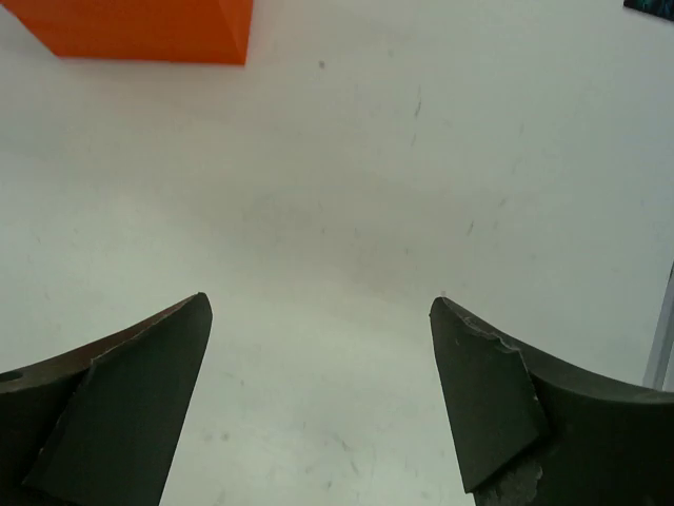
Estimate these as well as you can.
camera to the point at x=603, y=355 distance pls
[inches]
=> I'd estimate 14.5 in.
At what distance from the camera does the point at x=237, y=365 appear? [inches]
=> About 14.7 in.
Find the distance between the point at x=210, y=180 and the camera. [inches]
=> The camera is 16.1 in from the point at x=210, y=180.
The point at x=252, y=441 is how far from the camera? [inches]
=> About 14.2 in.
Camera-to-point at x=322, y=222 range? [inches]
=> About 15.7 in from the camera.
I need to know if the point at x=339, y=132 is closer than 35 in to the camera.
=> yes
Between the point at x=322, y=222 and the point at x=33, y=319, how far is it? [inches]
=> That's roughly 11.5 in.
